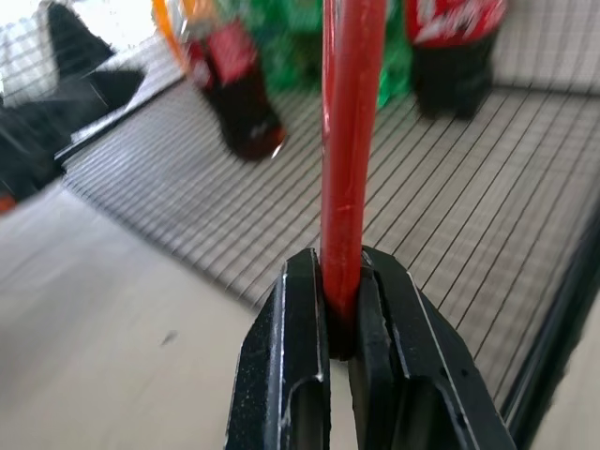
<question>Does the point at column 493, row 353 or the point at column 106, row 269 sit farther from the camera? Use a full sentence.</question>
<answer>Of the point at column 493, row 353 and the point at column 106, row 269, the one with the larger depth is the point at column 106, row 269.</answer>
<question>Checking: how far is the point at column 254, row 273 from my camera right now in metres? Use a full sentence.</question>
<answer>The point at column 254, row 273 lies at roughly 0.251 m from the camera.</answer>
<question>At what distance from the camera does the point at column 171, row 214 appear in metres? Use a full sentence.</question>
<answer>Seen from the camera, the point at column 171, row 214 lies at a depth of 0.319 m.</answer>
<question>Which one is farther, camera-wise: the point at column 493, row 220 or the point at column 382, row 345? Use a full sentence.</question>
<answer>Checking the point at column 493, row 220 against the point at column 382, row 345, the farther from the camera turns out to be the point at column 493, row 220.</answer>
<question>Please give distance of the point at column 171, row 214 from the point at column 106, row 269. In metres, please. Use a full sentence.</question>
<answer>From the point at column 171, row 214 to the point at column 106, row 269 it is 0.068 m.</answer>
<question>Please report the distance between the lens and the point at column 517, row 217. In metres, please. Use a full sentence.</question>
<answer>The point at column 517, row 217 has a depth from the camera of 0.225 m.</answer>
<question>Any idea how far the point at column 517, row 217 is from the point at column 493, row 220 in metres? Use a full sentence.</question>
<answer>Taking depth into account, the point at column 517, row 217 and the point at column 493, row 220 are 0.014 m apart.</answer>
